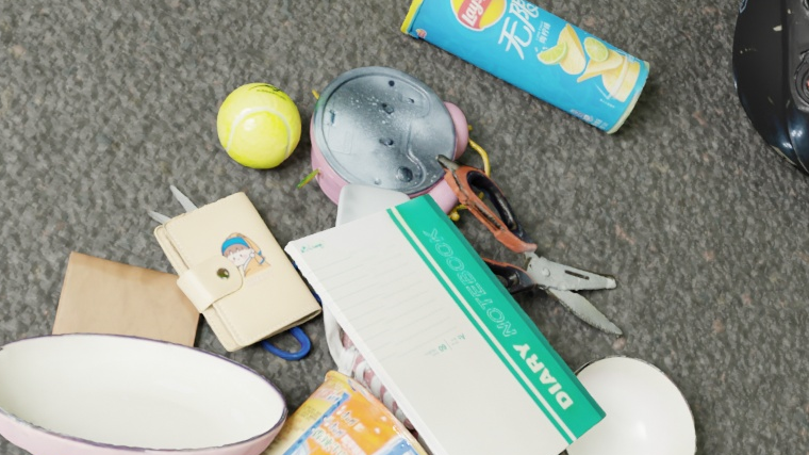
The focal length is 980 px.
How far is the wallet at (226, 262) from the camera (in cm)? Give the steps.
Opposite edges: (180, 200), (270, 336)
Actual span parallel to the image plane ≈ 12.3 cm
Span in pixels = √((270 − 180)² + (336 − 200)²) = 163 px
Distance = focal length × actual span / span in pixels = 980 × 12.3 / 163 = 74.0 cm
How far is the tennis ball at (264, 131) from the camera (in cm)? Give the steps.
Opposite edges: (260, 82), (260, 169)
Actual span parallel to the image plane ≈ 6.9 cm
Span in pixels = 169 − 82 = 87 px
Distance = focal length × actual span / span in pixels = 980 × 6.9 / 87 = 77.7 cm
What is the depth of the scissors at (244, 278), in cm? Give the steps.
Opposite edges: (172, 186), (273, 336)
Actual span parallel to the image plane ≈ 14.0 cm
Span in pixels = √((273 − 172)² + (336 − 186)²) = 181 px
Distance = focal length × actual span / span in pixels = 980 × 14.0 / 181 = 75.8 cm
